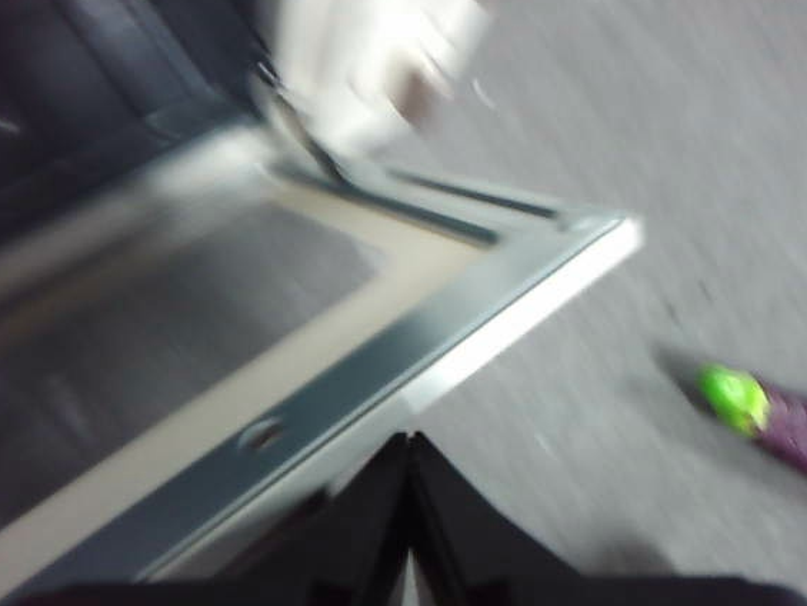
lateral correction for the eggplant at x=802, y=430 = right
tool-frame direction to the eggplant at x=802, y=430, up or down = down
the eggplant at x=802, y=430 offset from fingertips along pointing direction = 0.183 metres
